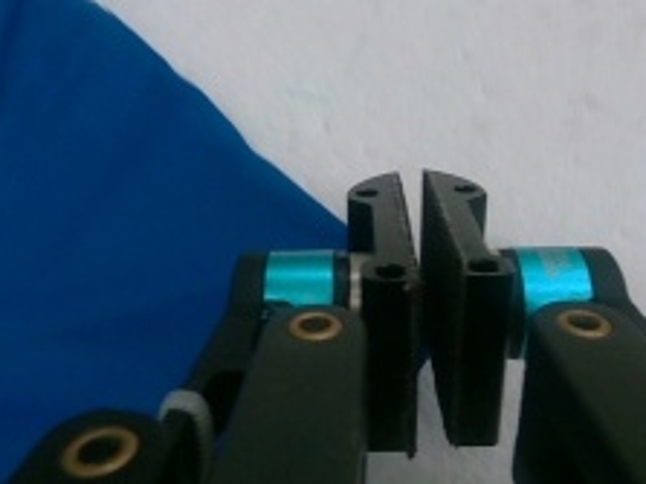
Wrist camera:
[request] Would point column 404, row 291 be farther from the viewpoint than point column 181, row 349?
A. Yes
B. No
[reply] B.
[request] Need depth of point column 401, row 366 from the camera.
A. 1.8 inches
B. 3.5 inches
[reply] B.
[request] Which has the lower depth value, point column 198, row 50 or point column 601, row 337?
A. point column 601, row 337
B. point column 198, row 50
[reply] A.
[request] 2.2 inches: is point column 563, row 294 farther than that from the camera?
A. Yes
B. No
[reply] A.
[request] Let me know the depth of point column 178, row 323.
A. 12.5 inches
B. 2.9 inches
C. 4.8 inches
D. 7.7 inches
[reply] C.
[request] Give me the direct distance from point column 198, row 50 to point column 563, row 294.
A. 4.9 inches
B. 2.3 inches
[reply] A.
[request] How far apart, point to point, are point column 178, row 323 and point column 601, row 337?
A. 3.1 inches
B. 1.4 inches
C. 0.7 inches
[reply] A.
